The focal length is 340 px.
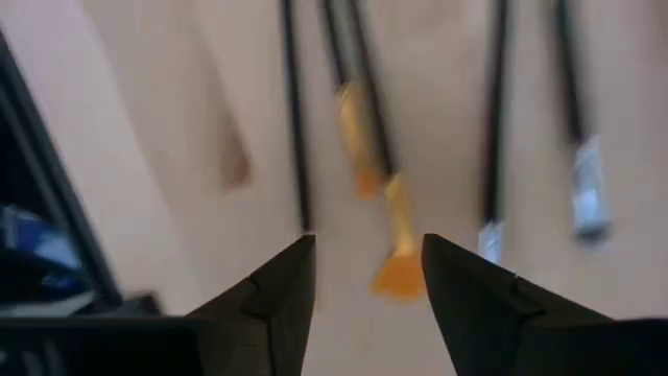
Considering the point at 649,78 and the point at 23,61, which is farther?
the point at 23,61

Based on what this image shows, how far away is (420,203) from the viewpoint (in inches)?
5.29

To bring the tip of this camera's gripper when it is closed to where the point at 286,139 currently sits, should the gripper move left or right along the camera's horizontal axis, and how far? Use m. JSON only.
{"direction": "left", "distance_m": 0.031}

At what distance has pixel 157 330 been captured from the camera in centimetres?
3.6

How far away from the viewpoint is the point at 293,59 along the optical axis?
0.437 feet

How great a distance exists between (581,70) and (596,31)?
0.012 metres

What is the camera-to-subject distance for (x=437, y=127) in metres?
0.127

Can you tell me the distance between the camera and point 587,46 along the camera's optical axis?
0.112m

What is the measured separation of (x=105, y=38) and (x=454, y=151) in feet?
0.513

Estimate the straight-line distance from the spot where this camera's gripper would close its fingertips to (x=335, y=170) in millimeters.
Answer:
41

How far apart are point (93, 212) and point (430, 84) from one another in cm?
17.1

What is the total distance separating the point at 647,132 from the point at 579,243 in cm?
4.3

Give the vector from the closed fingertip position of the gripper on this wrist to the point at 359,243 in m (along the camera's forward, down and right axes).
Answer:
(0.034, 0.004, 0.000)

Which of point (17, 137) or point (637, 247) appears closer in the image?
point (637, 247)

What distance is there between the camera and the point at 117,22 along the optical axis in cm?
14.6

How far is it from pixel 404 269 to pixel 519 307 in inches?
3.20

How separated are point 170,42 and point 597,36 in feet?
0.521

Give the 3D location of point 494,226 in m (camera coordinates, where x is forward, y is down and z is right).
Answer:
(0.130, 0.014, 0.061)

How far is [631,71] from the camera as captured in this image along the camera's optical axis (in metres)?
0.110

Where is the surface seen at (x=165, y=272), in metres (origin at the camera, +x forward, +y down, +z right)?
(0.168, 0.041, -0.084)

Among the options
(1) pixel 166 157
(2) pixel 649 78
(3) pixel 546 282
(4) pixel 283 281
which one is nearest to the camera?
(4) pixel 283 281

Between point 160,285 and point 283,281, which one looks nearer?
point 283,281

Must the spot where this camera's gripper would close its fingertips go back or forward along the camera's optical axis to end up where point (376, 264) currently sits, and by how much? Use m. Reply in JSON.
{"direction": "forward", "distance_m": 0.034}

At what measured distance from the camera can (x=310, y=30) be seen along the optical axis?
0.129 m

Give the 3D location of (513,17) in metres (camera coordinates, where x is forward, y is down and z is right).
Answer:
(0.114, -0.059, 0.060)

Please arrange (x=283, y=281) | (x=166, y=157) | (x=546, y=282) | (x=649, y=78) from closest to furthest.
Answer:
(x=283, y=281) < (x=649, y=78) < (x=546, y=282) < (x=166, y=157)

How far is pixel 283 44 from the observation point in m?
0.133
